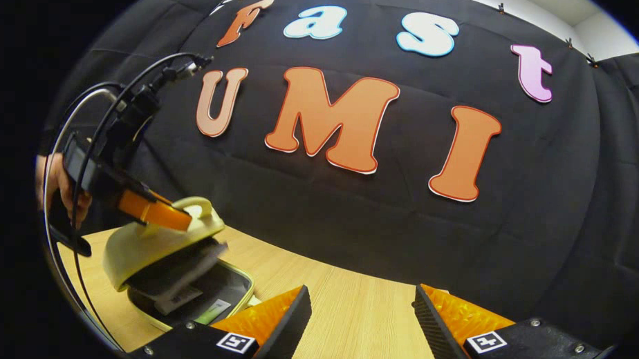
spatial distance the spot at pixel column 318, row 85 to the wooden table located at column 344, row 357 = 73.9 cm.
